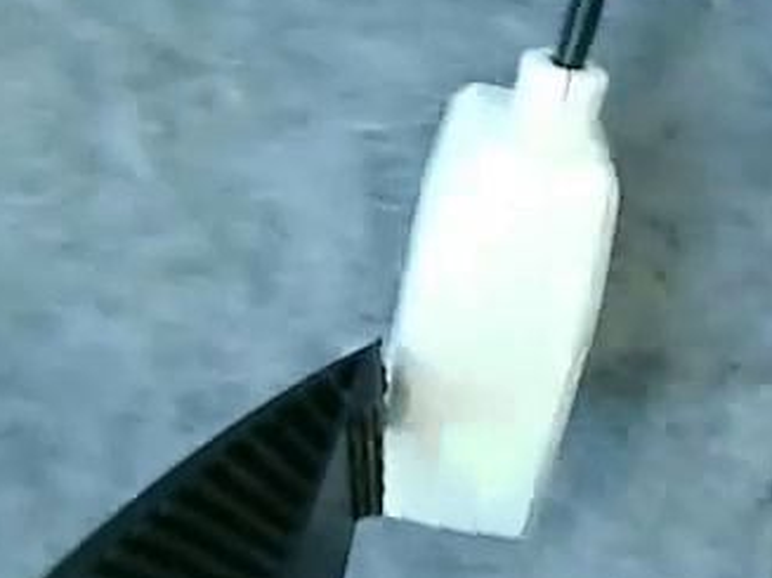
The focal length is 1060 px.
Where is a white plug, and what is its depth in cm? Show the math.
Pixel: (515, 222)
Opposite edges: (406, 271), (598, 311)
Apparent span = sqrt((598 - 406)**2 + (311 - 271)**2) = 196 px
Actual span ~ 2.2 cm
Depth = focal length * actual span / apparent span = 1060 * 2.2 / 196 = 11.9 cm
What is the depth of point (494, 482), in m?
0.13
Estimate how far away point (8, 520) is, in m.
0.17
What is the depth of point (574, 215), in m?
0.12
